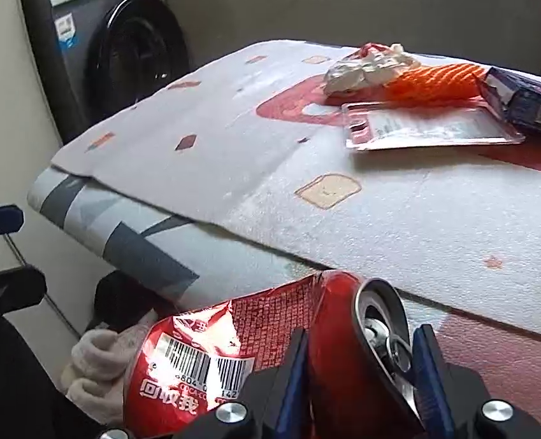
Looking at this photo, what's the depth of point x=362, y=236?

~0.252 metres.

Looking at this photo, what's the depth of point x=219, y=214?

~0.307 metres.

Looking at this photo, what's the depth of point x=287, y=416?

~0.077 metres.

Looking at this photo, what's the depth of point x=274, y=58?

~0.668 metres.

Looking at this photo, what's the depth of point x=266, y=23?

~1.209 metres.

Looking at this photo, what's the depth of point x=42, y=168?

~0.783 metres.

